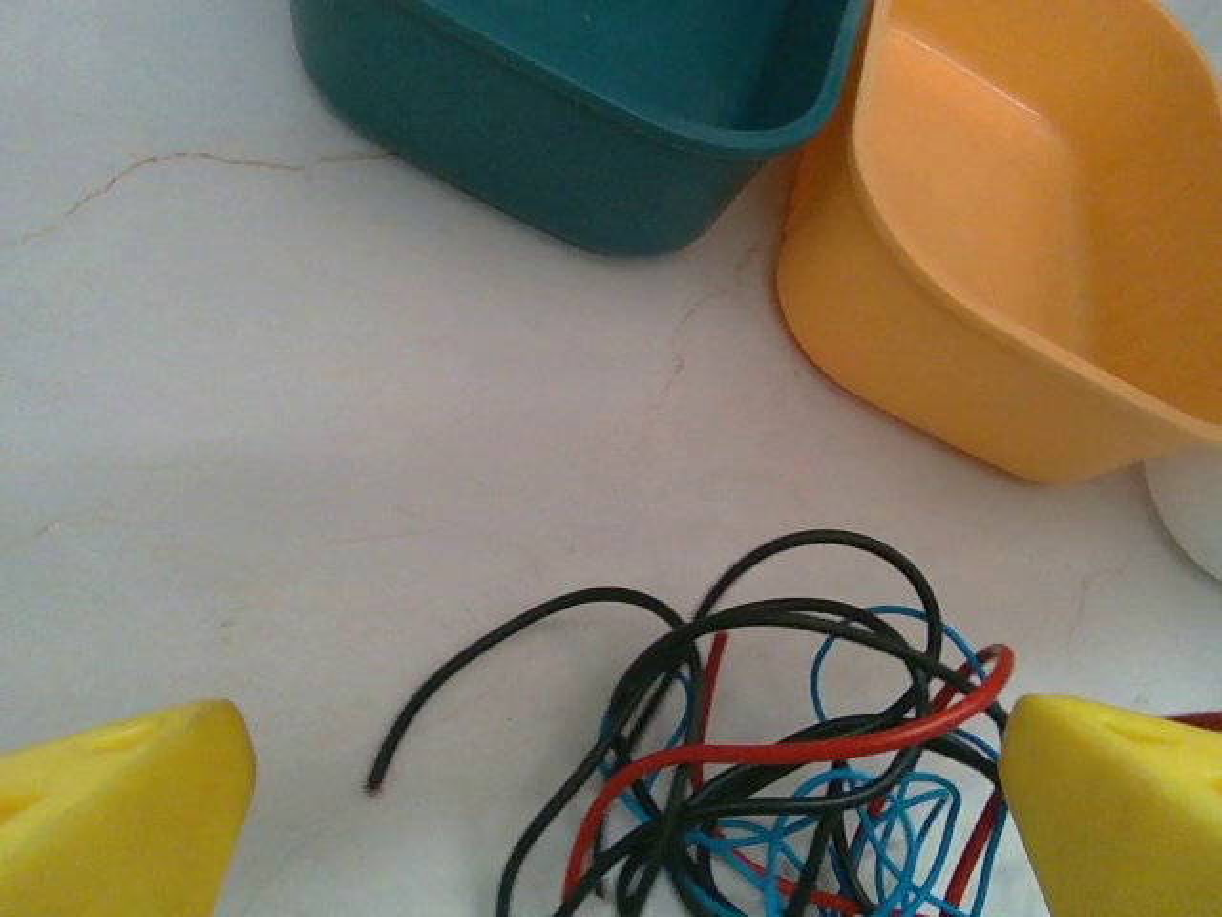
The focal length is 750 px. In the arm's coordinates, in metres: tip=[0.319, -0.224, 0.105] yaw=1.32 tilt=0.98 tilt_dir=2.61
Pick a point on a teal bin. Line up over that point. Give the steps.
Teal bin: pixel (608, 123)
Going straight down, the gripper lands at: (474, 784)
Offset right in the image ≈ 0.007 m
Offset up in the image ≈ 0.144 m
Image right, in the arm's axes = (cos(yaw), sin(yaw)) = (cos(1.32), sin(1.32)) = (0.248, 0.969)
Image up, in the arm's axes = (-sin(yaw), cos(yaw)) = (-0.969, 0.248)
Move = offset right × image right + offset up × image up = 0.007 × (0.248, 0.969) + 0.144 × (-0.969, 0.248) = (-0.138, 0.042) m
Target = tip + move = (0.319, -0.224) + (-0.138, 0.042) = (0.181, -0.182) m
Distance to move = √((-0.138)² + 0.042²) = 0.144 m
Lined up before moving (within 0.02 m)? 0.144 ≥ 0.02, so no
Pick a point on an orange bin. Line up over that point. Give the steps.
Orange bin: pixel (999, 272)
Going straight down, the gripper lands at: (474, 784)
Offset right in the image ≈ 0.200 m
Offset up in the image ≈ 0.198 m
Image right, in the arm's axes = (cos(yaw), sin(yaw)) = (cos(1.32), sin(1.32)) = (0.248, 0.969)
Image up, in the arm's axes = (-sin(yaw), cos(yaw)) = (-0.969, 0.248)
Move = offset right × image right + offset up × image up = 0.200 × (0.248, 0.969) + 0.198 × (-0.969, 0.248) = (-0.142, 0.243) m
Target = tip + move = (0.319, -0.224) + (-0.142, 0.243) = (0.177, 0.019) m
Distance to move = √((-0.142)² + 0.243²) = 0.281 m
Lined up before moving (within 0.02 m)? 0.281 ≥ 0.02, so no
